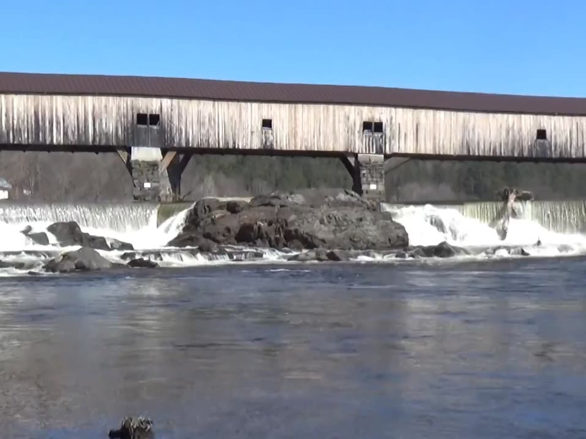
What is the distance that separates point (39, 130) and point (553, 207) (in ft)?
61.1

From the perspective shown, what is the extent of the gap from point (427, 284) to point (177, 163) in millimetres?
20555

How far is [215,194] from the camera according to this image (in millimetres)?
61588

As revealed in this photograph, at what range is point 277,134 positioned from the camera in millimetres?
38099

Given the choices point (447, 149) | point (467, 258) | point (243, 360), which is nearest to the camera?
point (243, 360)

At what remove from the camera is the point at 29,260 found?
25570mm

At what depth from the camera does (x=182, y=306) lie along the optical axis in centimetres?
1589

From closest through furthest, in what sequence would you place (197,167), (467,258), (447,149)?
(467,258)
(447,149)
(197,167)

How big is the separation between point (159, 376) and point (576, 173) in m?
59.7

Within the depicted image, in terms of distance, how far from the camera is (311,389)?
8832 mm

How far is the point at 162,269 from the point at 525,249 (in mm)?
13109

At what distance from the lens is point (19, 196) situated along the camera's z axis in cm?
6806

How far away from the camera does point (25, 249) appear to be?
29189 millimetres

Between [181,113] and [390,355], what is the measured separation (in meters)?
27.4

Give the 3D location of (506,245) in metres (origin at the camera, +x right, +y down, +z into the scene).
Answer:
(7.09, 0.86, 34.66)

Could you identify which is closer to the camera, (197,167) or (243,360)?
(243,360)

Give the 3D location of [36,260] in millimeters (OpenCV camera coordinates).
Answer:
(-6334, 1020, 25344)

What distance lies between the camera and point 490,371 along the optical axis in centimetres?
965

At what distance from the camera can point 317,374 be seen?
31.4 feet

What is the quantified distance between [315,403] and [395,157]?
33.0 m

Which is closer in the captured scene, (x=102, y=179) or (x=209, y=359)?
(x=209, y=359)

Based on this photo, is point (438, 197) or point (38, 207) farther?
point (438, 197)

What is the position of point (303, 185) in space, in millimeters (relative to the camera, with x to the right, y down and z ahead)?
(621, -2135, 64005)
